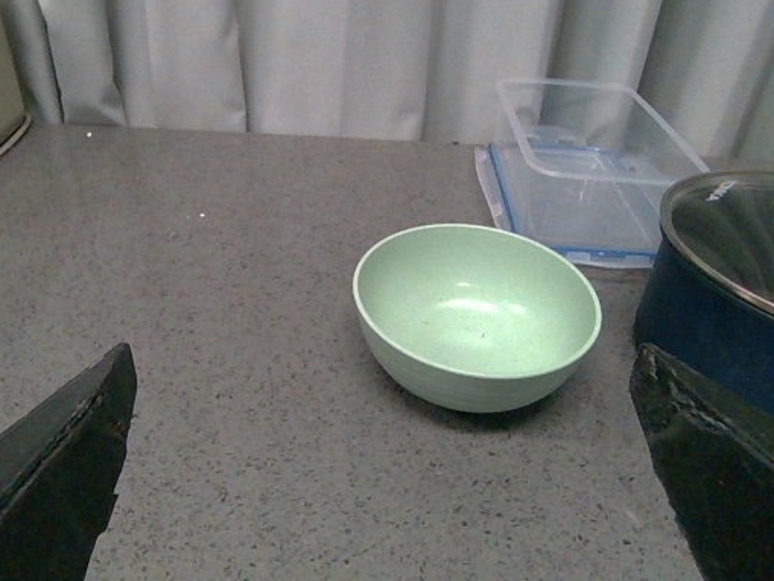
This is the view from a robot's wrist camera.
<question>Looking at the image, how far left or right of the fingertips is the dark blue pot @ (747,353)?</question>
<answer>right: 201 mm</answer>
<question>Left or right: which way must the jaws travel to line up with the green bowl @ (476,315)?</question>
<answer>right</answer>
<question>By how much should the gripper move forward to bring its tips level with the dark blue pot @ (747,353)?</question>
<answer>about 148 mm</answer>
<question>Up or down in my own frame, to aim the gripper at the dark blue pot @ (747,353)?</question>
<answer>down</answer>
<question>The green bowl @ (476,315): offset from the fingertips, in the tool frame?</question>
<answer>right: 92 mm, then down: 179 mm, then forward: 235 mm</answer>
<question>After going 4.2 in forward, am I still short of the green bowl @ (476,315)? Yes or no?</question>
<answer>yes</answer>
